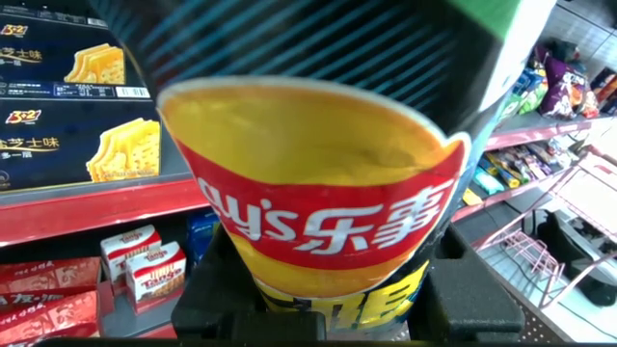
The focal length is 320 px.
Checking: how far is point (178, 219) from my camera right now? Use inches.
32.7
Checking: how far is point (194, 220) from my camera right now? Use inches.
31.0
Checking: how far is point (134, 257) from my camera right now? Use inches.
26.8
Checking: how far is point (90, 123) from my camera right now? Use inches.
12.6
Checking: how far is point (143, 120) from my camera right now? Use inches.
13.6
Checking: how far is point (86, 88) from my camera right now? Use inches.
12.2
